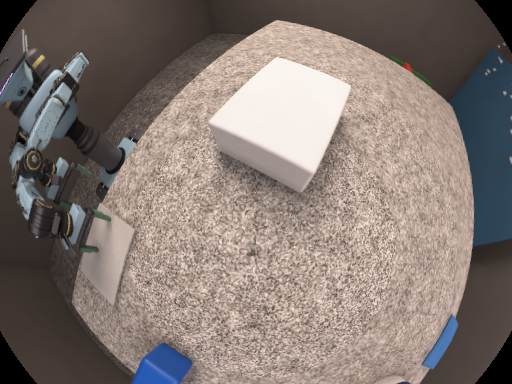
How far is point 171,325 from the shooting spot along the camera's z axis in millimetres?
311

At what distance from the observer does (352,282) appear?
0.333 metres

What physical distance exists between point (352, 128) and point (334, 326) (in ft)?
1.812

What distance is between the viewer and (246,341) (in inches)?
11.82

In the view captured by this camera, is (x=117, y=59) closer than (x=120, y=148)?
No

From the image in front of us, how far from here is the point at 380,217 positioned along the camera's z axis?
1.236 ft

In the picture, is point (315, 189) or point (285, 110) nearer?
point (285, 110)

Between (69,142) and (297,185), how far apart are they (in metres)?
2.233

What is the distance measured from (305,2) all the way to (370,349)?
2885mm

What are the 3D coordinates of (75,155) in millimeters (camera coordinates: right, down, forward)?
(-2008, -406, 1177)

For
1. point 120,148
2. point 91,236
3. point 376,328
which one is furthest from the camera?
point 120,148

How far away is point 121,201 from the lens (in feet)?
1.366

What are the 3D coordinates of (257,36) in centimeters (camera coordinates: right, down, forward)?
(0.8, -83.3, 68.0)

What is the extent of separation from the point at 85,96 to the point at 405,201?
250.6cm

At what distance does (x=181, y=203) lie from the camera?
0.408 m

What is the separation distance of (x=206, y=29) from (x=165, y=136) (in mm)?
2911

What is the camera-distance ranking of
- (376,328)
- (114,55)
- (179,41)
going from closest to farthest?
(376,328) → (114,55) → (179,41)

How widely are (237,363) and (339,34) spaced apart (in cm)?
286.9

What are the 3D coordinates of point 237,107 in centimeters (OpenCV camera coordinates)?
(-4.0, -18.1, 34.4)

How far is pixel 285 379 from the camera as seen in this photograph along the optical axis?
25.5cm

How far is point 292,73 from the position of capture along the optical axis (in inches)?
15.01

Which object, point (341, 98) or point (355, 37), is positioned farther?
point (355, 37)

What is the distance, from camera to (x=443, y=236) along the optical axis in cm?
33.7
